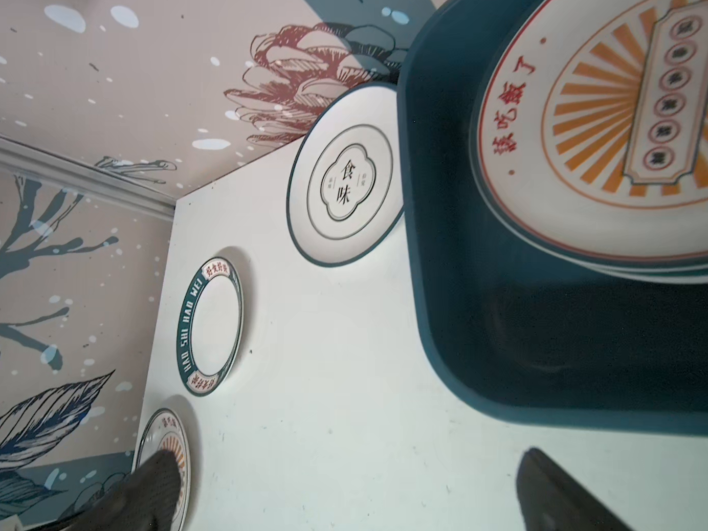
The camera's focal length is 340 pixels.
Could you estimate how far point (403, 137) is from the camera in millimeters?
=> roughly 235 mm
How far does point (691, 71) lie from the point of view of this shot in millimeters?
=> roughly 166 mm
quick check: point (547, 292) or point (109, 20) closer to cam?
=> point (547, 292)
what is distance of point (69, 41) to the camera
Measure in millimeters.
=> roughly 357 mm
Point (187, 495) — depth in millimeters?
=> roughly 453 mm
